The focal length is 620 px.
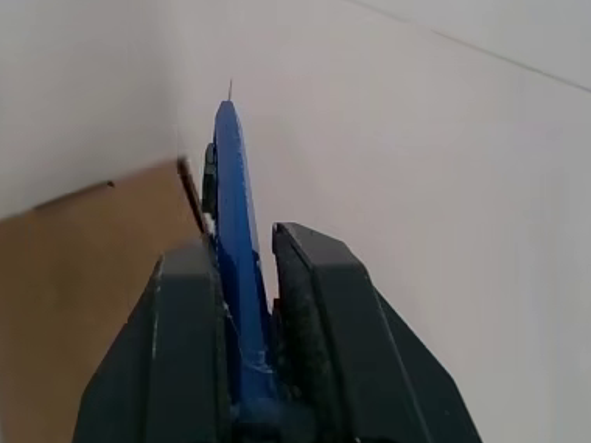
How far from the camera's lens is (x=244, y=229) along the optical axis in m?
0.090

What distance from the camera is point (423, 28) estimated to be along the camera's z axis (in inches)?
13.54

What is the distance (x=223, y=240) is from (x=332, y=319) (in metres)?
0.025

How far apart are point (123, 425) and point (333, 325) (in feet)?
0.080

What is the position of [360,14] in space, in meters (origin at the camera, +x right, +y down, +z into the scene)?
(0.036, -0.118, 0.351)

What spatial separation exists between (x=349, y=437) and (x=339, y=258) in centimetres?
2.5

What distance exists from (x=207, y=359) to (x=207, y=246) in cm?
2.4

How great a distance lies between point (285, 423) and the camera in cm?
6.3

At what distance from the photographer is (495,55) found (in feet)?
1.097

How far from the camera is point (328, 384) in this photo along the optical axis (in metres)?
0.064

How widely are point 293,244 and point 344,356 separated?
0.073 ft

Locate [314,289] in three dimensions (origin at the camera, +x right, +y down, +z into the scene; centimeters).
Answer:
(0.2, 0.8, 7.3)

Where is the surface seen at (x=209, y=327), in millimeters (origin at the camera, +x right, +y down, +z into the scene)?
(-9, 11, 67)

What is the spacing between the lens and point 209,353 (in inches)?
2.50

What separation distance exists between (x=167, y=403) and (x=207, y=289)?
0.016 m

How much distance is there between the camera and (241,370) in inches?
2.74

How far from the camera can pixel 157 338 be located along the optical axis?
6.5 centimetres

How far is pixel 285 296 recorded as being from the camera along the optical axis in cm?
8.0
